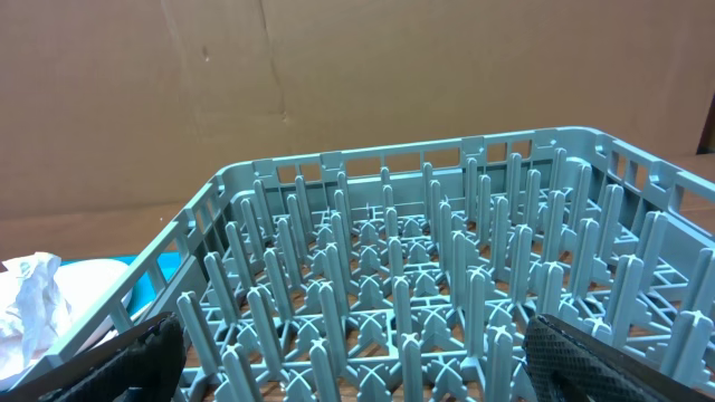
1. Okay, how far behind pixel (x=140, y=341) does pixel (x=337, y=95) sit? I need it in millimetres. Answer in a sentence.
The extra depth of pixel (x=337, y=95) over pixel (x=140, y=341) is 491 millimetres.
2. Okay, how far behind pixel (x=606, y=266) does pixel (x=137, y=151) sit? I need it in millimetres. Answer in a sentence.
The extra depth of pixel (x=137, y=151) over pixel (x=606, y=266) is 279 millimetres.
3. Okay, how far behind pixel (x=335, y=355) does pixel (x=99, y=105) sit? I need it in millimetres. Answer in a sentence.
The extra depth of pixel (x=99, y=105) over pixel (x=335, y=355) is 315 millimetres.
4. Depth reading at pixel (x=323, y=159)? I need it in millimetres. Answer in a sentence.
In this image, the depth of pixel (x=323, y=159) is roughly 488 millimetres.
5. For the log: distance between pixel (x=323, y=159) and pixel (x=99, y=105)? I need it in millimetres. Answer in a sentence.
Going straight from pixel (x=323, y=159) to pixel (x=99, y=105) covers 402 millimetres.
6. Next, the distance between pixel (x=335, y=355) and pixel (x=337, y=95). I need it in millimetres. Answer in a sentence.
Measured in 3D, the distance from pixel (x=335, y=355) to pixel (x=337, y=95) is 407 millimetres.
